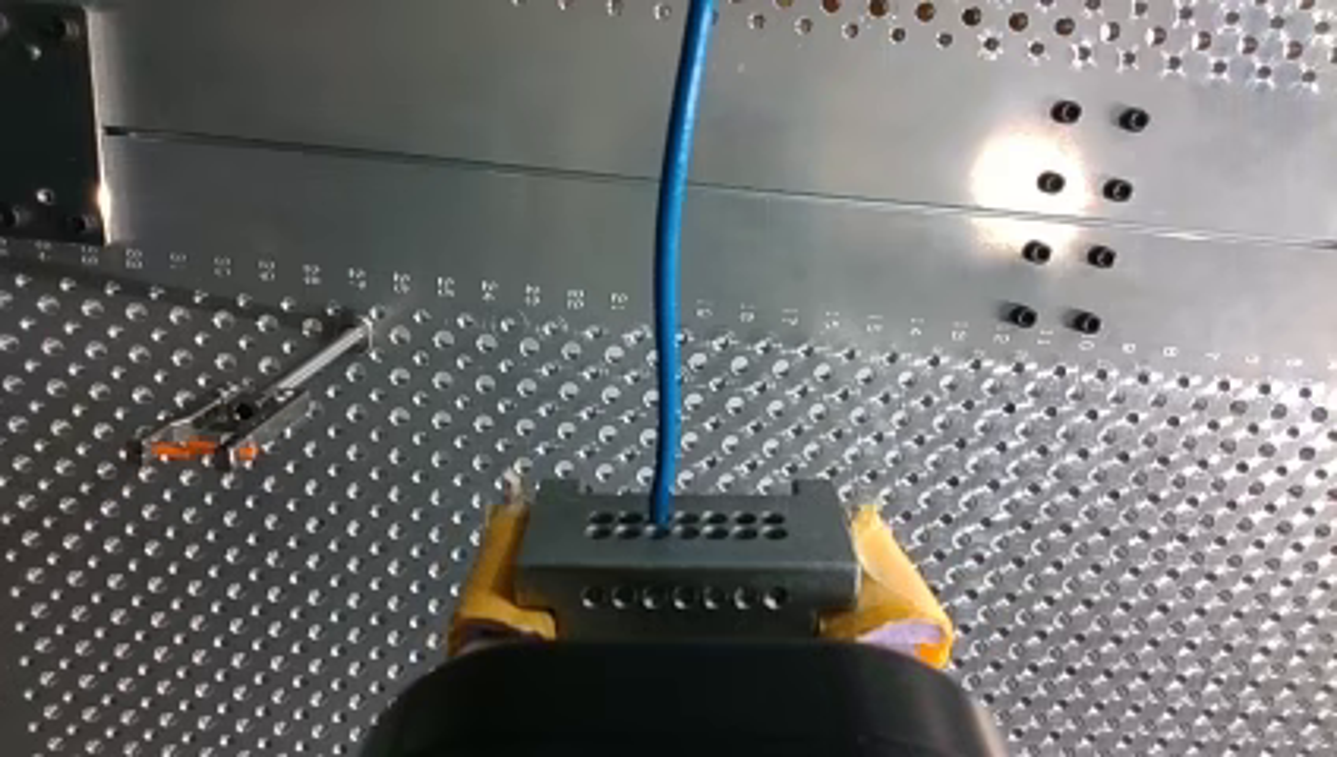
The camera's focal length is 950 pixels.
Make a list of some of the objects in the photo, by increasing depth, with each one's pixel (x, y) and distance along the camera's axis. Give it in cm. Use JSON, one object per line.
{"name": "metal tool with orange", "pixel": [234, 424], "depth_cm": 30.9}
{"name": "black screw", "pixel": [58, 29], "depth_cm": 39.5}
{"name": "black metal plate", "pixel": [48, 130], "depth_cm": 40.9}
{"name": "black screw", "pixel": [1064, 111], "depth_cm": 40.9}
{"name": "black screw", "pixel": [11, 216], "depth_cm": 41.9}
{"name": "black screw", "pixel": [1117, 190], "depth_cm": 42.3}

